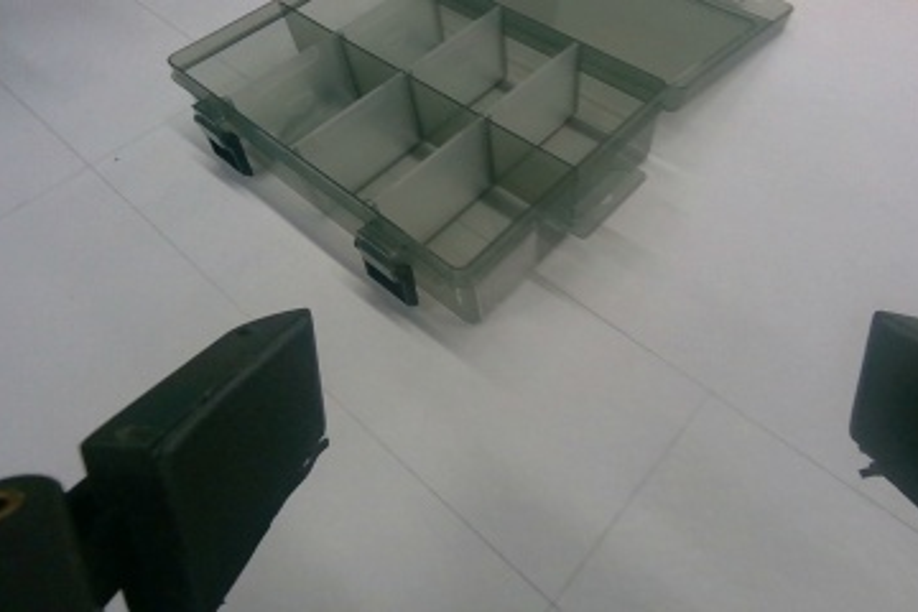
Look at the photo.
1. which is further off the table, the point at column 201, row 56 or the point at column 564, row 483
the point at column 201, row 56
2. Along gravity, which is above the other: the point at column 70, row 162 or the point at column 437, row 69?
the point at column 437, row 69
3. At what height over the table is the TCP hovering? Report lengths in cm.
9.5 centimeters
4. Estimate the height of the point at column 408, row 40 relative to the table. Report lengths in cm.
1.8 centimeters
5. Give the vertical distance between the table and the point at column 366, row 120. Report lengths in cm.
3.3 centimeters
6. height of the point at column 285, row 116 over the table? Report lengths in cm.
2.0 centimeters
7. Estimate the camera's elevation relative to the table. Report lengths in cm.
19.6 centimeters
